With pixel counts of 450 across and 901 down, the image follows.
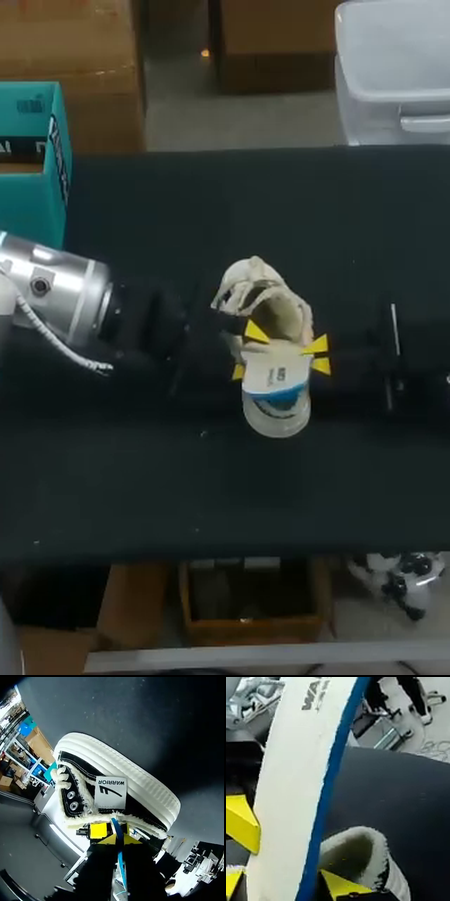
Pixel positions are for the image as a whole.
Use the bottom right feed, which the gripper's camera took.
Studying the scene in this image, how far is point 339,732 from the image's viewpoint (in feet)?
0.252

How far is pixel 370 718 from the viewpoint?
1.757 meters

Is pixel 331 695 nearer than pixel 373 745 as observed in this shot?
Yes

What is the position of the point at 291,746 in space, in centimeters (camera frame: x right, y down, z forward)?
(-2.0, -1.9, 10.5)

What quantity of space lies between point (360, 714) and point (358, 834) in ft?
6.005

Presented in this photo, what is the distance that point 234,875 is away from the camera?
0.097 metres

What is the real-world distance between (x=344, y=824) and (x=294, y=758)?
0.508 ft

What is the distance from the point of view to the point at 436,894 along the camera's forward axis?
0.137 m

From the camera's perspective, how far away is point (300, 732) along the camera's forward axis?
0.099 meters

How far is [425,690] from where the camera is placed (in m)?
2.595

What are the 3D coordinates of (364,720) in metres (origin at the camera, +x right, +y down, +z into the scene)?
(0.211, -0.510, 1.771)

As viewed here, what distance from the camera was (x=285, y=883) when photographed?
3.78 inches

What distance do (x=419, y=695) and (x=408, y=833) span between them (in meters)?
2.007

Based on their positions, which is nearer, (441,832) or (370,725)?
(441,832)

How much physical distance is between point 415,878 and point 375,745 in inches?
65.31

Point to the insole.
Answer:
(308, 745)

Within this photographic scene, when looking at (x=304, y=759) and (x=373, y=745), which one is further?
(x=373, y=745)

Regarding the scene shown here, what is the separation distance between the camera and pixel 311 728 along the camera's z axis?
90 mm
